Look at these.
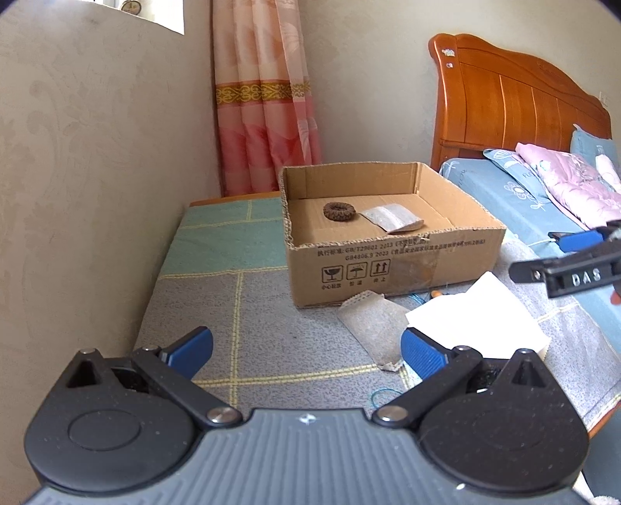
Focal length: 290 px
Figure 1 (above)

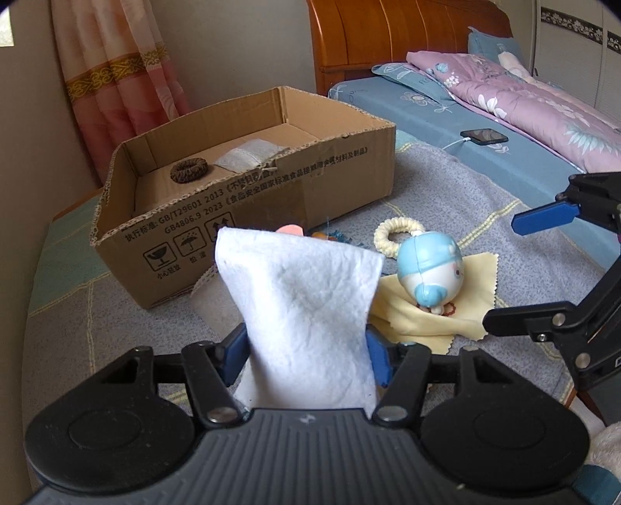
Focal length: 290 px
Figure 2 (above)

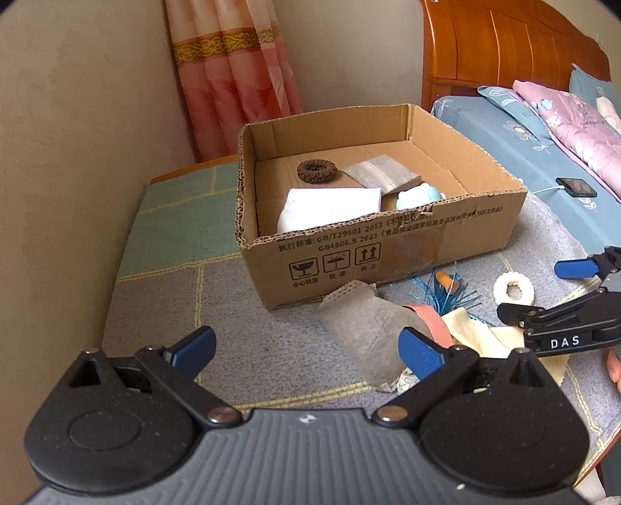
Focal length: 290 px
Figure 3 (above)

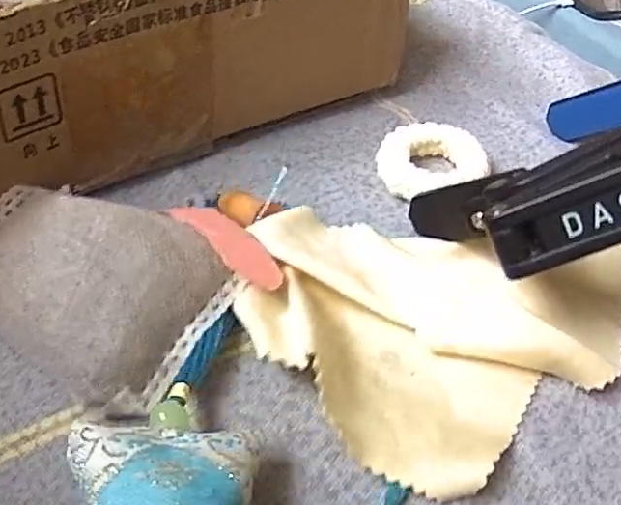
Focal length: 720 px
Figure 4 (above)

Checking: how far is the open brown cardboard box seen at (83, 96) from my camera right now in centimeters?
21.5
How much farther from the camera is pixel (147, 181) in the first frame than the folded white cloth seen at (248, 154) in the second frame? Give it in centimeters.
5.9
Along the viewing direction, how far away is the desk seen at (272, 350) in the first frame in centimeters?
25.5
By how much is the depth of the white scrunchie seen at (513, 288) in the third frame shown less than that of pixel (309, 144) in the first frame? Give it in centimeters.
68.6
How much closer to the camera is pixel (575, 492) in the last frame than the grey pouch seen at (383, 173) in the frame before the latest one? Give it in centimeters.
11.7
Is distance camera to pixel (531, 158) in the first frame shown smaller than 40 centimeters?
No.
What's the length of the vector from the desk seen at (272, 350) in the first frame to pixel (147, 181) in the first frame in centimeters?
28.4
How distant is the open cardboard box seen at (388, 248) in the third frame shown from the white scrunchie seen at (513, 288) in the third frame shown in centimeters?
13.9
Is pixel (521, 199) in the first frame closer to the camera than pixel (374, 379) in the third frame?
No.
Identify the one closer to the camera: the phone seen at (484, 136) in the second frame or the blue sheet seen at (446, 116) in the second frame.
phone
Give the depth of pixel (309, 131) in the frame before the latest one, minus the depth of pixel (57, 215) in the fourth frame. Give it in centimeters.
17.5
